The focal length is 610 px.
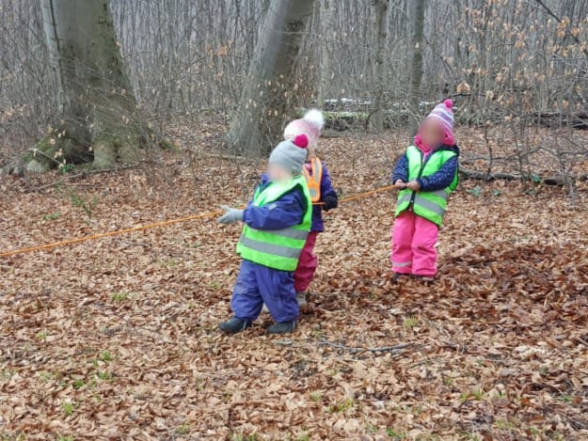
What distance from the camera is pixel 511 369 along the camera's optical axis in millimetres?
3818

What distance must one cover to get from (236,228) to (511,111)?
449 cm

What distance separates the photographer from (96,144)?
11.3 metres

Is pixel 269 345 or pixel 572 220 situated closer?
pixel 269 345

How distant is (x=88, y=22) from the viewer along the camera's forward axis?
1081cm

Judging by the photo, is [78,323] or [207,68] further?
[207,68]

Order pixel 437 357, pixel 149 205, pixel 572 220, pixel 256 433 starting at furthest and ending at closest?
1. pixel 149 205
2. pixel 572 220
3. pixel 437 357
4. pixel 256 433

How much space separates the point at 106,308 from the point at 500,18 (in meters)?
6.90

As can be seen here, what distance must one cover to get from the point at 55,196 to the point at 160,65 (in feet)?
9.38

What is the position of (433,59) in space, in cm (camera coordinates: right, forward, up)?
(324, 1408, 374)

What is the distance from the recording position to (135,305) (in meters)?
5.66

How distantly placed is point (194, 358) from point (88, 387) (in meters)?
0.75

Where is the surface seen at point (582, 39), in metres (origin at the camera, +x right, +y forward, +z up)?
(4.50, 9.44, 2.83)

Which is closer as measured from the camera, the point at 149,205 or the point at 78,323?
the point at 78,323

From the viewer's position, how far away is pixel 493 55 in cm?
977

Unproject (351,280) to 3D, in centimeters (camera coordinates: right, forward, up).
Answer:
(55, 582, -58)

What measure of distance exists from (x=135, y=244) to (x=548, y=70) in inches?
245

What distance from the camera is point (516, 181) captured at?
9.55m

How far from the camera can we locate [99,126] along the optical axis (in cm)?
1109

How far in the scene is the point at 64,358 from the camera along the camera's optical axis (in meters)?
4.54

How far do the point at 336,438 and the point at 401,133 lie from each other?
31.6 ft

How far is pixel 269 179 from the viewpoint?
4.64 meters

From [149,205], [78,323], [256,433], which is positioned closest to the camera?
[256,433]
